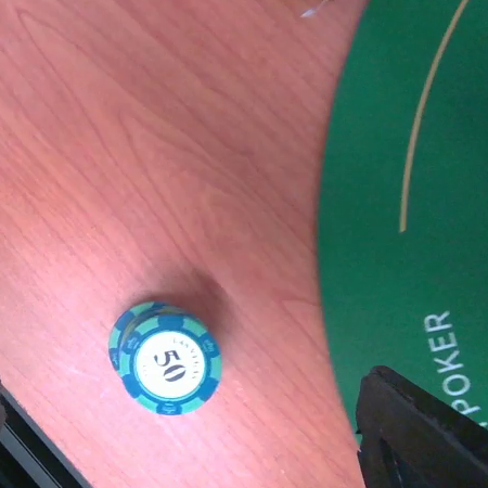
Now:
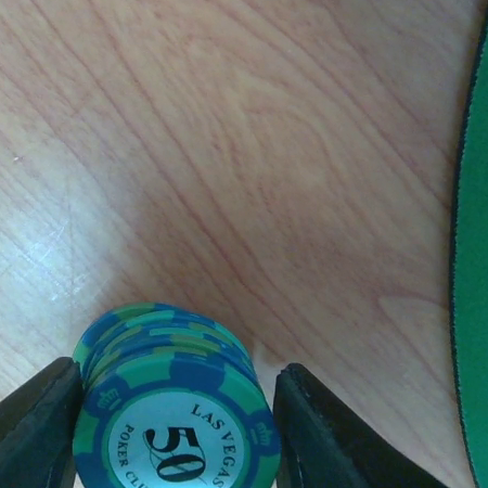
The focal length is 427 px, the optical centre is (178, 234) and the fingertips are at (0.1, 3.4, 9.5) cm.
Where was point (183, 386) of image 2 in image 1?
[165, 329]
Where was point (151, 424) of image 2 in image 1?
[155, 352]
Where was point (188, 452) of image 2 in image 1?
[176, 363]
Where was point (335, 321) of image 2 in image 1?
[260, 314]
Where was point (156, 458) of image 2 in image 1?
[161, 370]
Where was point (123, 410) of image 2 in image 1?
[140, 347]
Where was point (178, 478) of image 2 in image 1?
[174, 379]
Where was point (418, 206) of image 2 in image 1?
[298, 252]
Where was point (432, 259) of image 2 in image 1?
[308, 280]
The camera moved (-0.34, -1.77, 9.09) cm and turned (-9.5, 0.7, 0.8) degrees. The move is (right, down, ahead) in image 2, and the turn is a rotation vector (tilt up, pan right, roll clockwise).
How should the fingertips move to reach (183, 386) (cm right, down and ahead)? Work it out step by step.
Match in image 1: (165, 329)
Lens distortion: small
With the camera's turn undone = (165, 329) rotated by (9.5, -0.7, -0.8) degrees = (161, 257)
Shift in y = 257 - 386 = -129 px
Pixels from centre = 257 - 234 = 23 px
Depth = (focal length · move down - pixels from centre · move ahead) / shift = (427 · (-1.77) - 23 · 9.09) / (-129) = (-755.79 - 209.07) / (-129) = -964.86 / (-129) = 7.5 cm
Right of the camera = (x - centre x) · depth / focal length = (183 - 178) · 7.5 / 427 = 0.1 cm
Down from the camera = (y - centre y) · depth / focal length = (386 - 234) · 7.5 / 427 = 2.7 cm
Offset = (right, down, depth) - fingertips = (0.1, 2.7, 7.5) - (0.1, 3.4, 9.5) = (0.0, -0.7, -2.0) cm
Between the fingers? maybe
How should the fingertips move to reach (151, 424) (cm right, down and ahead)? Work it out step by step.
Match in image 1: (155, 352)
Lens distortion: small
With the camera's turn undone = (155, 352) rotated by (9.5, -0.7, -0.8) degrees = (152, 279)
Shift in y = 279 - 424 = -145 px
Pixels from centre = 279 - 234 = 45 px
Depth = (focal length · move down - pixels from centre · move ahead) / shift = (427 · (-1.77) - 45 · 9.09) / (-145) = (-755.79 - 409.05) / (-145) = -1164.84 / (-145) = 8.0 cm
Right of the camera = (x - centre x) · depth / focal length = (151 - 178) · 8.0 / 427 = -0.5 cm
Down from the camera = (y - centre y) · depth / focal length = (424 - 234) · 8.0 / 427 = 3.6 cm
Offset = (right, down, depth) - fingertips = (-0.5, 3.6, 8.0) - (0.1, 3.4, 9.5) = (-0.6, 0.2, -1.5) cm
Between the fingers? yes
